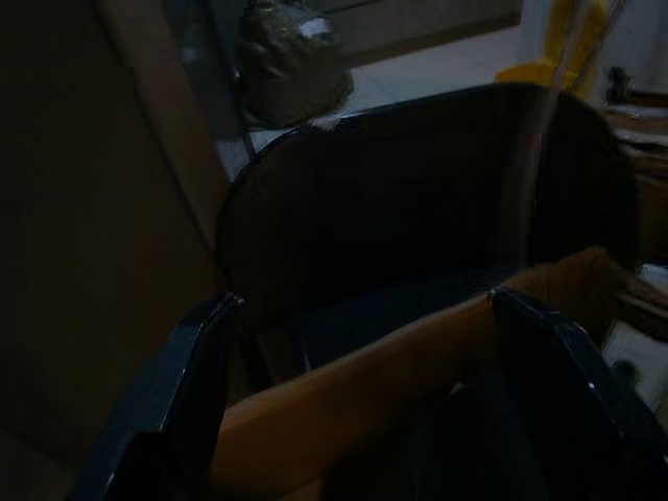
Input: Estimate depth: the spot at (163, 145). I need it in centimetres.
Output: 49.4
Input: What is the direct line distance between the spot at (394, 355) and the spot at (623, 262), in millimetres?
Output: 259
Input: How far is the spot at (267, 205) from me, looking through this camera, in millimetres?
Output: 374
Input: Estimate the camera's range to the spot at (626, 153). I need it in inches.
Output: 15.9
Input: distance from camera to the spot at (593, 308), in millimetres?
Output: 415
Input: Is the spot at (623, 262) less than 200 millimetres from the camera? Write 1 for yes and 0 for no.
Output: 0
